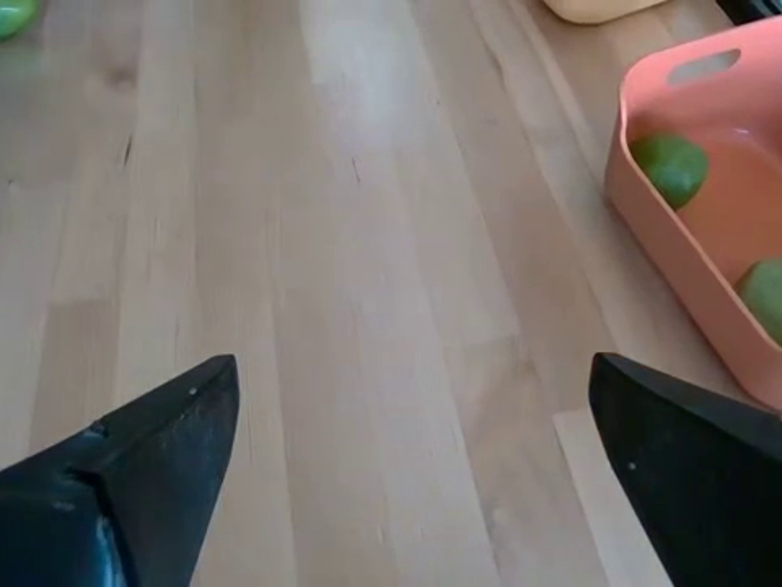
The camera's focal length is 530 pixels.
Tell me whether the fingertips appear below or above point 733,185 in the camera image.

Below

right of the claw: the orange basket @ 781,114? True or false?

True

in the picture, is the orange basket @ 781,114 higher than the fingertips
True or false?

True

